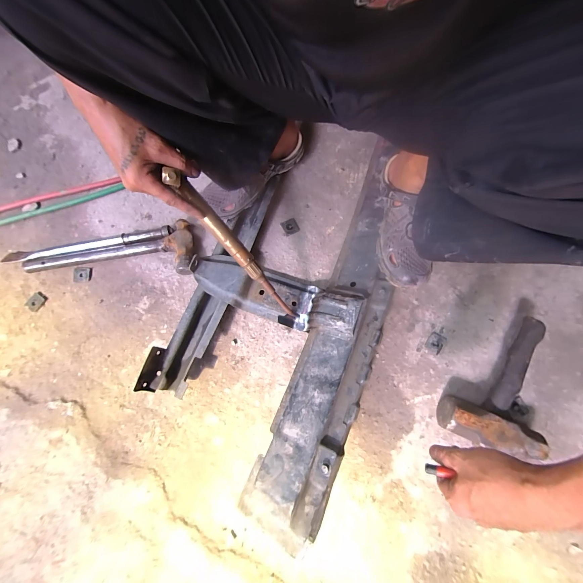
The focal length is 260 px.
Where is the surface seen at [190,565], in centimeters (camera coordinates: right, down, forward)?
(-17.0, 46.3, 44.4)

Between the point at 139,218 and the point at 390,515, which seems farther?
the point at 139,218

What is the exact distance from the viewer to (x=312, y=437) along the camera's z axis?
39.3 centimetres

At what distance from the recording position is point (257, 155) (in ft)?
1.50

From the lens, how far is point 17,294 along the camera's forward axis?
560mm

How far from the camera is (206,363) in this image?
51.9cm

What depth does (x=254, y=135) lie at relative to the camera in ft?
1.42

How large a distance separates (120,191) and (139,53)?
46.5cm

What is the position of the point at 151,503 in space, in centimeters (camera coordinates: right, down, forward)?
(-24.8, 37.6, 46.6)

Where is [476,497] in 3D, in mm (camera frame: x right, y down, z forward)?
(182, 203, 258)

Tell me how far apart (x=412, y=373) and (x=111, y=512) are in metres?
0.60

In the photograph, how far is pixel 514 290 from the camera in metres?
0.54

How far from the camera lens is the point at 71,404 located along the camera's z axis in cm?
50.5

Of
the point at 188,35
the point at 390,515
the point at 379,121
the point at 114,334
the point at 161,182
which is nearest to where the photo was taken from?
the point at 188,35

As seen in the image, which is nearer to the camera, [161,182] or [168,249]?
[161,182]

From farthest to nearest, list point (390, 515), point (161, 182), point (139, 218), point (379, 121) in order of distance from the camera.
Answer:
point (139, 218) > point (390, 515) > point (379, 121) > point (161, 182)

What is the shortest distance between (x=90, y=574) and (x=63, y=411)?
0.865ft

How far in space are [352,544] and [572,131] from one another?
0.62 m

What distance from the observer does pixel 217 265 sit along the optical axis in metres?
0.51

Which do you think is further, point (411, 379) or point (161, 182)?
point (411, 379)

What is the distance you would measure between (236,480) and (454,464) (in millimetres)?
376

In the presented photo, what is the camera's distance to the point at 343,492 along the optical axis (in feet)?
1.56

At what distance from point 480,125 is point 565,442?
598 millimetres
